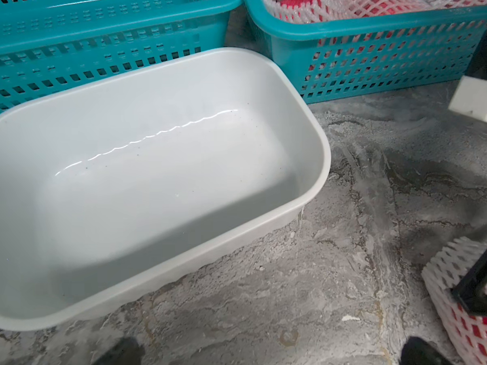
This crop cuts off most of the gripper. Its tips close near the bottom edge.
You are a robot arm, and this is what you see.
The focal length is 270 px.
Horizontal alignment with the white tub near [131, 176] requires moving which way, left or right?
Left.

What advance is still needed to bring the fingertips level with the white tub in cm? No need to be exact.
18 cm.

